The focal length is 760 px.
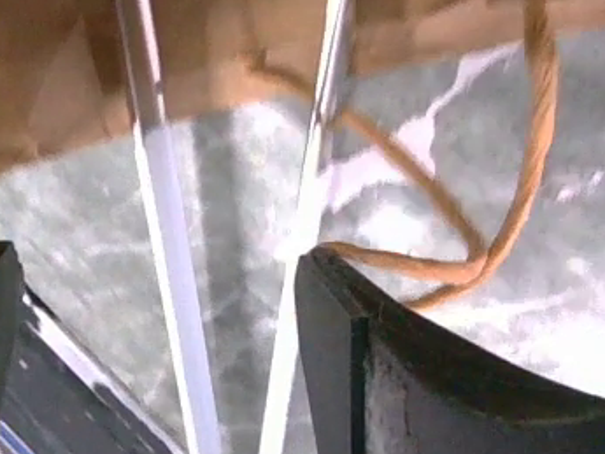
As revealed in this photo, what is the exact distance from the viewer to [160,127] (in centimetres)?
20.9

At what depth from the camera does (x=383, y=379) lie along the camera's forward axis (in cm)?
8.7

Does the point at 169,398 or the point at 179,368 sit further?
the point at 169,398

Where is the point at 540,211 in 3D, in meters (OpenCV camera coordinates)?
(0.056, -0.004, 0.192)

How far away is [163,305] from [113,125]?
0.205ft

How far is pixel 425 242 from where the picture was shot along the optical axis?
0.670 ft

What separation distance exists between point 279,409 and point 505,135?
0.339ft

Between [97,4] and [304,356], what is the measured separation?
4.12 inches

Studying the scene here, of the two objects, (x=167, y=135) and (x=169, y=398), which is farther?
(x=169, y=398)

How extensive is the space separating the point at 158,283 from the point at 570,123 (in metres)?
0.126

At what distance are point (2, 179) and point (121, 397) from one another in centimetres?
8.6

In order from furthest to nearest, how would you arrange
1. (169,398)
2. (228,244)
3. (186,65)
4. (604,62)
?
1. (169,398)
2. (228,244)
3. (186,65)
4. (604,62)

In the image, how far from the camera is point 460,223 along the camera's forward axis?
7.84 inches

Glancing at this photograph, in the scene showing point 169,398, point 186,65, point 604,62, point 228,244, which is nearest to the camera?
point 604,62

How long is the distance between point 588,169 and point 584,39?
30 millimetres

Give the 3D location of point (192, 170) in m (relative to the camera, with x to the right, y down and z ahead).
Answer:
(-0.032, -0.016, 0.216)

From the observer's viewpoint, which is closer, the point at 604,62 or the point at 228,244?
the point at 604,62

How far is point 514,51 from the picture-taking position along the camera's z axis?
177 millimetres

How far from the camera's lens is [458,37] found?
179 millimetres

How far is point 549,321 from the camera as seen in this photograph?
20.4 cm

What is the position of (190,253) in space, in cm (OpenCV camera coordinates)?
(-3.4, 0.8, 22.8)

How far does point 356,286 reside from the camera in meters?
0.119

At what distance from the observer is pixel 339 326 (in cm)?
10.6
